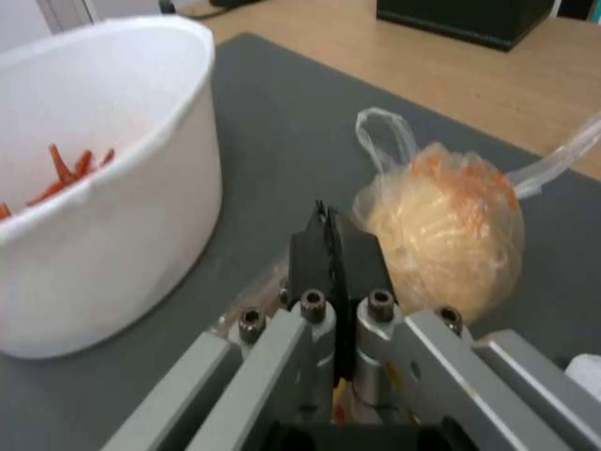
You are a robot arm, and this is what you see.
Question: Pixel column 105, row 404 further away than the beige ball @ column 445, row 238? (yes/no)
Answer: Yes

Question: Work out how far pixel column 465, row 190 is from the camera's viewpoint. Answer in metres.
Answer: Maybe 0.155 m.

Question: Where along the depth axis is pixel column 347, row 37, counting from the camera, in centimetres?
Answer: Roughly 45.4 cm.

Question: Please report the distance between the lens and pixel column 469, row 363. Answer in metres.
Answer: It's roughly 0.065 m from the lens.

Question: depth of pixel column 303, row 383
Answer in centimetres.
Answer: Its depth is about 8.1 cm.

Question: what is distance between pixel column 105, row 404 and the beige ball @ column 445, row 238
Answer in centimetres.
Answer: I'd say 20.1 cm.

